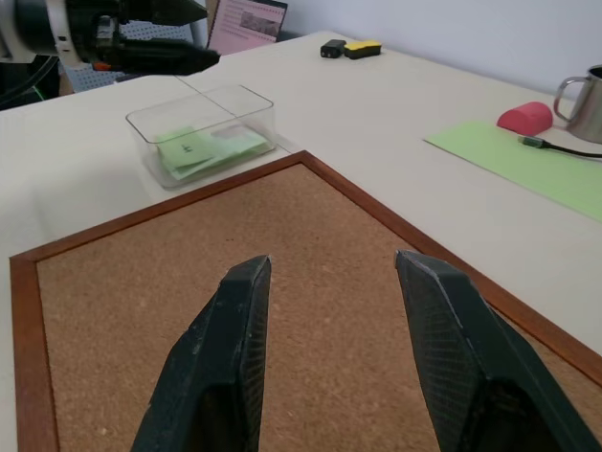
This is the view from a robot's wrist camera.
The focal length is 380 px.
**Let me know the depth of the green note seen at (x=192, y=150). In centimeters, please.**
41.1cm

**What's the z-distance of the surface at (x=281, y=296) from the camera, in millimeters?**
265mm

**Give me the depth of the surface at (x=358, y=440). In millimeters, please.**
190mm

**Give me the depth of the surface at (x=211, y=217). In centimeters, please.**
33.8cm

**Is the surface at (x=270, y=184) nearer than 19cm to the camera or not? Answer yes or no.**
No

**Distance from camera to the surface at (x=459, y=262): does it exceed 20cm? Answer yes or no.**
Yes

